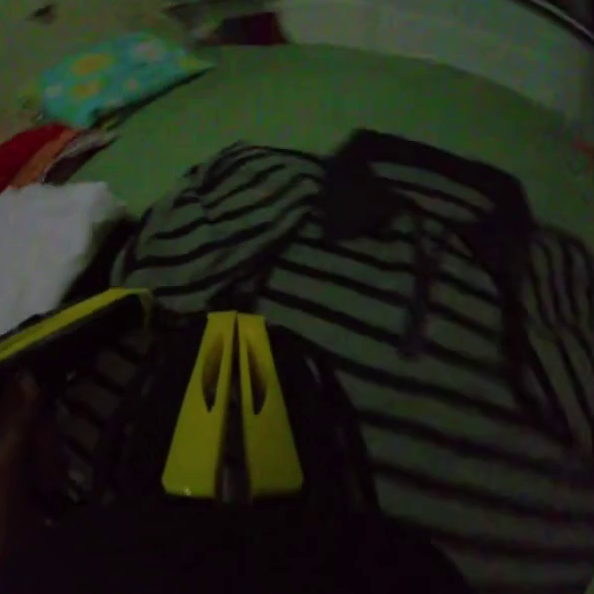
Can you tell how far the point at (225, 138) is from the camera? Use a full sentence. In camera coordinates, the point at (225, 138) has a depth of 47.4 centimetres.
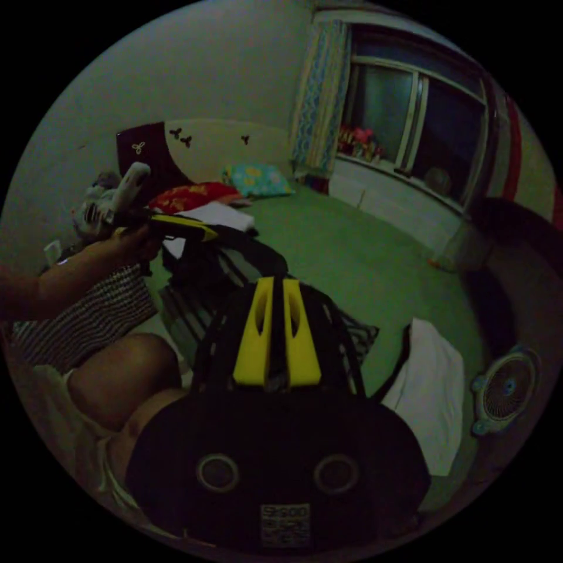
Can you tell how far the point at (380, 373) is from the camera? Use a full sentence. In camera coordinates, the point at (380, 373) has a depth of 37.3 centimetres.
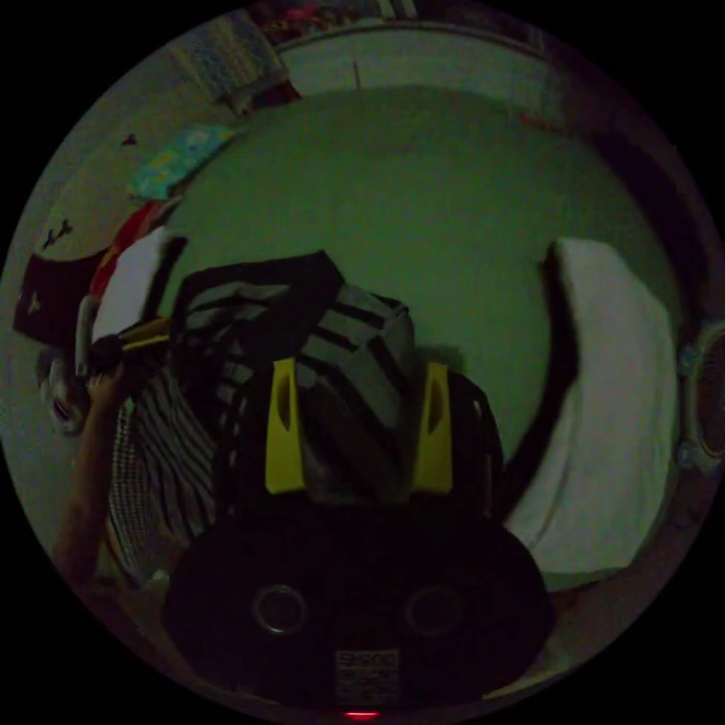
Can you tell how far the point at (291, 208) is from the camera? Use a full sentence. In camera coordinates, the point at (291, 208) has a depth of 32.1 centimetres.
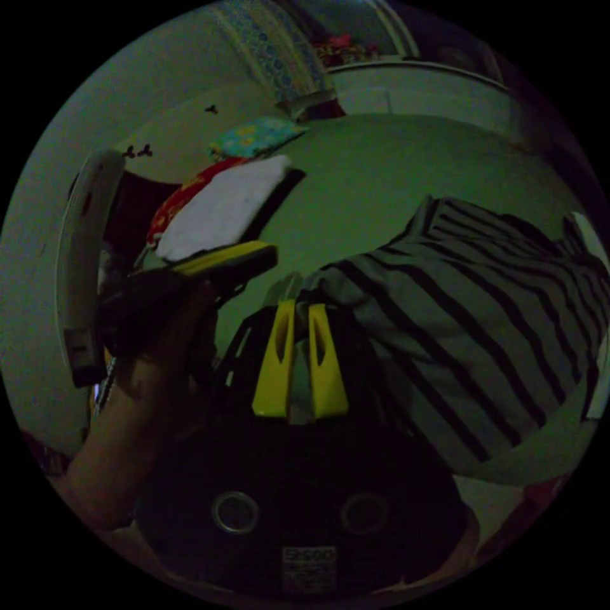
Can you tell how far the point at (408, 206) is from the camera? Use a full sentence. In camera coordinates, the point at (408, 206) has a depth of 25.1 centimetres.
